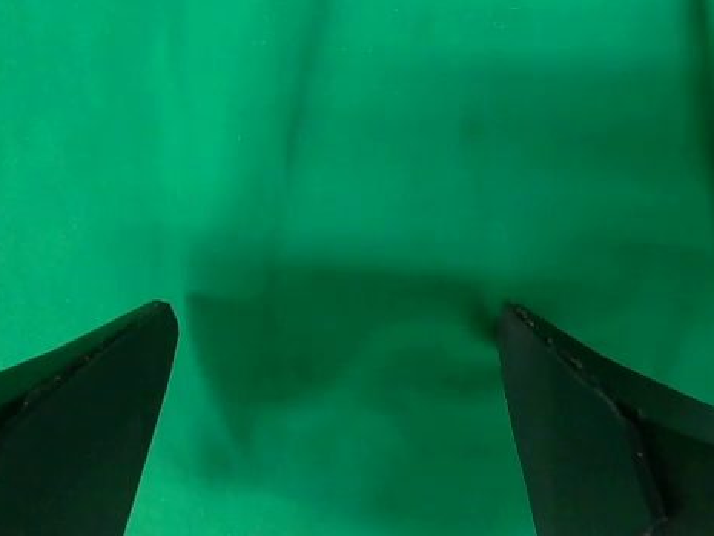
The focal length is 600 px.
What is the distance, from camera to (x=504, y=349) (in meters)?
0.146

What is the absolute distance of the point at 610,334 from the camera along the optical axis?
0.138m

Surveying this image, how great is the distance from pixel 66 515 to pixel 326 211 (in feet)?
0.263

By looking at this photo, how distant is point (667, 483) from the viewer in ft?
0.230

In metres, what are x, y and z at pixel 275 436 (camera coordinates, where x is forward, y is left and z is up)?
(0.168, 0.023, -0.047)

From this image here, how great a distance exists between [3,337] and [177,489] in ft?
0.223

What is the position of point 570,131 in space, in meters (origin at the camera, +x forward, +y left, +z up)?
(0.125, -0.045, 0.029)

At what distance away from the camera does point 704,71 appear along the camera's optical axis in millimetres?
116

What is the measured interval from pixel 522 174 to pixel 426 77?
30 millimetres

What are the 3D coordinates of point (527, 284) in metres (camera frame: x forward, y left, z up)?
(0.138, -0.039, -0.004)

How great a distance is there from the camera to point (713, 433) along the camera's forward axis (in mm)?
73

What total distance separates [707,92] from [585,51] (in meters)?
0.025

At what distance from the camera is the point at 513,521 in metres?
0.161

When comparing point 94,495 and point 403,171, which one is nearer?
point 94,495

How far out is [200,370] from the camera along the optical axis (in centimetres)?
16.6

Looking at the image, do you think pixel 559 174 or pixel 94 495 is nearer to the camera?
pixel 94 495

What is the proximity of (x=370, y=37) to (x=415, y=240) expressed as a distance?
4.6 cm

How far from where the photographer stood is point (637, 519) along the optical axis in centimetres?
7.7

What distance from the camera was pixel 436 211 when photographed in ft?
0.449

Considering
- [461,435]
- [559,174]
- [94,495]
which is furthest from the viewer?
[461,435]

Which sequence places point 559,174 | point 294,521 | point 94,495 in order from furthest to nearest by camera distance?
1. point 294,521
2. point 559,174
3. point 94,495

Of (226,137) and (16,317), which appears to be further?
(16,317)

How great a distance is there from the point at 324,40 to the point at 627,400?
0.092 metres
